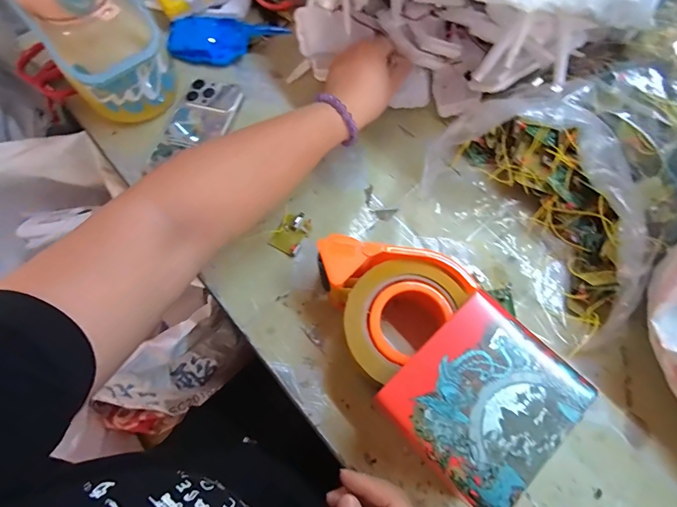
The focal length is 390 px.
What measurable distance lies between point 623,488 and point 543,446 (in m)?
0.141

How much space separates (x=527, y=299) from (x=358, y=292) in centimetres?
18.2

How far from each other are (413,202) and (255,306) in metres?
0.204

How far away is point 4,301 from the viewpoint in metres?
0.220

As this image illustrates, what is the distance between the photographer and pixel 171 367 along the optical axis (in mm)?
552

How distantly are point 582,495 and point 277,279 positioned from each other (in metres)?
0.333

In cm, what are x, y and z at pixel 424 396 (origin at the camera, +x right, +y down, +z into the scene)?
(6.1, 10.1, 27.0)

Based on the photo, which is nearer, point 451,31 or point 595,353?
point 595,353

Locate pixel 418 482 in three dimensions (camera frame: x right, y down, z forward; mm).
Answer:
(69, 196, 328)

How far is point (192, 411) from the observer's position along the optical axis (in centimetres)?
52.4

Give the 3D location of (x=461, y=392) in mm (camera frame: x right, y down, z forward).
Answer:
(87, 98, 269)

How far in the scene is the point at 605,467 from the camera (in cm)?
32.6

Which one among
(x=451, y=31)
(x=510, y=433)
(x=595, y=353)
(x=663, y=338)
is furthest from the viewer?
(x=451, y=31)

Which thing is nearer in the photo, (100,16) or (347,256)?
(347,256)

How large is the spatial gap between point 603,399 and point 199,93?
548mm

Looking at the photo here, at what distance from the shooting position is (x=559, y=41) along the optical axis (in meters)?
0.357

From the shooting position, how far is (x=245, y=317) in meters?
0.389

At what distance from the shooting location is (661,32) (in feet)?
1.226

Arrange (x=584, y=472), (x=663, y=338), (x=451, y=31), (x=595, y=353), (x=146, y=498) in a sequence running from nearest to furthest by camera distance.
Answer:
(x=146, y=498)
(x=663, y=338)
(x=584, y=472)
(x=595, y=353)
(x=451, y=31)

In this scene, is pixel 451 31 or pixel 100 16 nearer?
pixel 100 16

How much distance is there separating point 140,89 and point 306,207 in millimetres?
229

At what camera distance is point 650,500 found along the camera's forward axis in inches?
12.38

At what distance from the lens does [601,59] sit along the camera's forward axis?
15.44 inches
